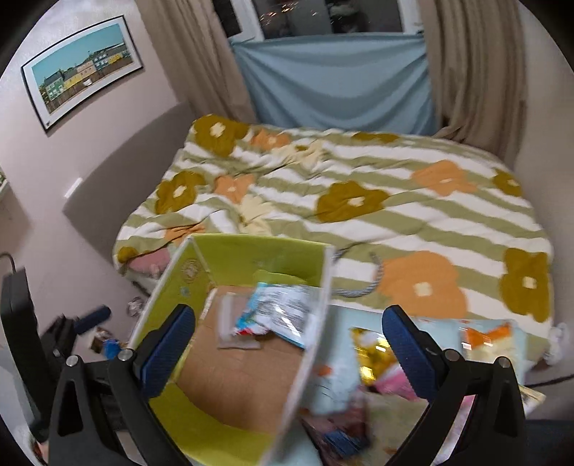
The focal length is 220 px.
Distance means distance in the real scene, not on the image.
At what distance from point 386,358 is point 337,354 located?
0.08 m

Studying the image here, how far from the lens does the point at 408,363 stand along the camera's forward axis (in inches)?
2.83

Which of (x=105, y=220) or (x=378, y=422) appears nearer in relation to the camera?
(x=378, y=422)

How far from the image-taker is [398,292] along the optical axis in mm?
494

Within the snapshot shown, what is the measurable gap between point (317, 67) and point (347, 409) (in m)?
1.48

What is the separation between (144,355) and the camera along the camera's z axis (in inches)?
2.46

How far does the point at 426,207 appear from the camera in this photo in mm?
631

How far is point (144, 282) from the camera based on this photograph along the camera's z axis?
868 millimetres

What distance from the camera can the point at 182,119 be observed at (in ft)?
3.97

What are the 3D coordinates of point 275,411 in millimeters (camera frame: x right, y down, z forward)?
(-16, 258, 245)

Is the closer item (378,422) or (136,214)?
(378,422)

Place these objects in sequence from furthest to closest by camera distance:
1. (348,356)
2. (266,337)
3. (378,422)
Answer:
(266,337)
(348,356)
(378,422)

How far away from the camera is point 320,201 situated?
2.526ft

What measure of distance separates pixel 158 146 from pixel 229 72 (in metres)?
0.60

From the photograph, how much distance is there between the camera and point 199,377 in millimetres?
300

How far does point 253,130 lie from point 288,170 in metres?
0.32

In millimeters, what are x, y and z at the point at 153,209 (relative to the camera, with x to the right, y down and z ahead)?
(-625, -116, 900)
